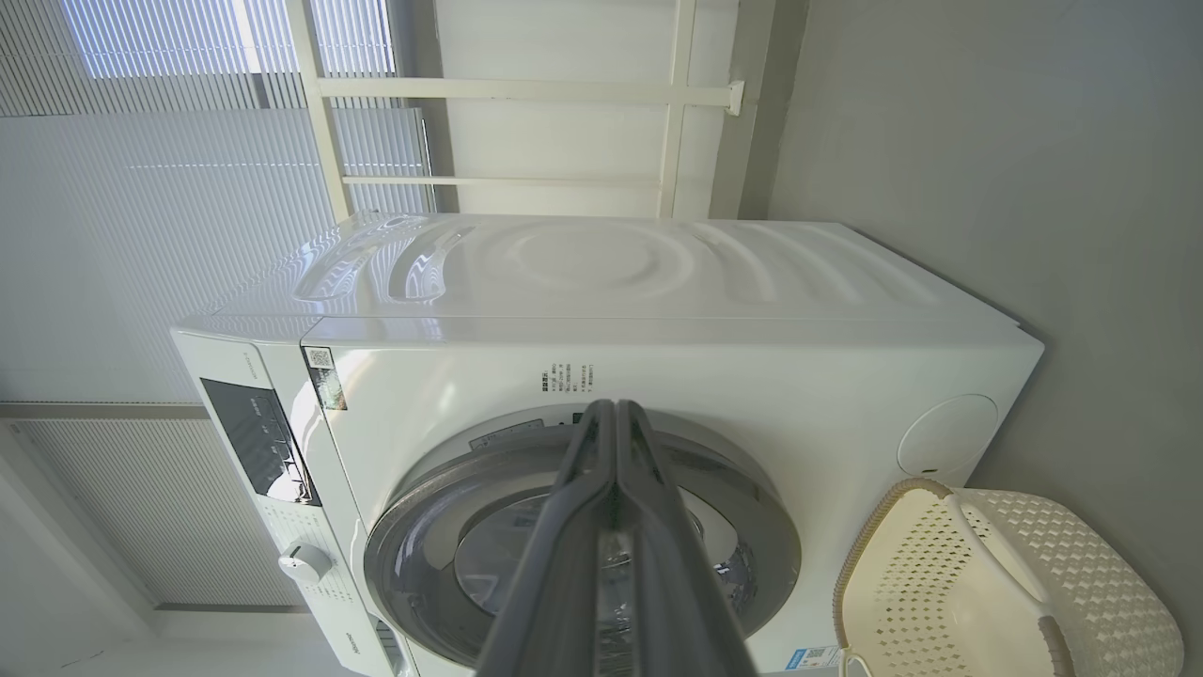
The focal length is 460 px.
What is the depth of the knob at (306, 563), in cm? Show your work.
Real size ~ 5.0 cm
Edge pixels: (288, 548), (322, 577)
Size in pixels = sqrt((322 - 288)**2 + (577 - 548)**2) = 45 px
Depth = focal length * real size / size in pixels = 460 * 5.0 / 45 = 51.1 cm
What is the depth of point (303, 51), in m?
0.864
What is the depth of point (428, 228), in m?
0.609
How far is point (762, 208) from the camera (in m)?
0.996
